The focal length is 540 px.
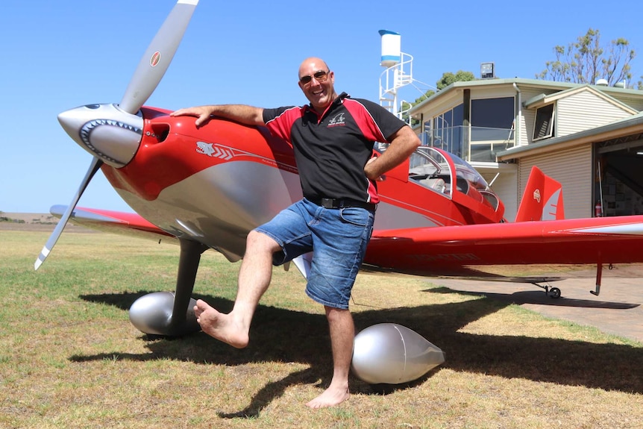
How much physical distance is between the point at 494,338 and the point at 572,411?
219 cm

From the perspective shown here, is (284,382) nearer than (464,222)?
Yes

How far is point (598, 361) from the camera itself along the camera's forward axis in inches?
174

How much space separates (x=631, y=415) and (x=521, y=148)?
54.3 ft

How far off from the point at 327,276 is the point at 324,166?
0.65m

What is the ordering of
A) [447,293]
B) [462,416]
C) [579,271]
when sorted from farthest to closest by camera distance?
1. [447,293]
2. [579,271]
3. [462,416]

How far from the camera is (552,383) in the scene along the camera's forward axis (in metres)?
3.74

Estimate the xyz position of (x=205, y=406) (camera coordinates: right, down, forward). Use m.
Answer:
(-0.67, 1.11, 3.09)

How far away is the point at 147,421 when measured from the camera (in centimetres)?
283

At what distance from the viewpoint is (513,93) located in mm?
20266

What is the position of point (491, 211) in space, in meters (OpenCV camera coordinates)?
(2.03, -0.04, 6.39)

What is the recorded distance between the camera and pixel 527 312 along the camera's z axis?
6988mm

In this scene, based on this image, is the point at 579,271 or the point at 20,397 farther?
the point at 579,271

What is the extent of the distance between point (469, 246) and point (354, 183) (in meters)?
1.21

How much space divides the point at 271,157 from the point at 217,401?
1655 millimetres

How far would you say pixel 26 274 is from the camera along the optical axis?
962cm

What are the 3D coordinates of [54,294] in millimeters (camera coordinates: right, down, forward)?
(-3737, 1118, 7512)

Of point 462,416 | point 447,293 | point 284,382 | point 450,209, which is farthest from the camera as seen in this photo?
point 447,293

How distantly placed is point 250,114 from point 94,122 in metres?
0.99

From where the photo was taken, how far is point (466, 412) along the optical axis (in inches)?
123

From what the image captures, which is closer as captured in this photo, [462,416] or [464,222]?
[462,416]

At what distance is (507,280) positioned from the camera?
17.2ft

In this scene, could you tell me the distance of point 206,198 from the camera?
3582mm
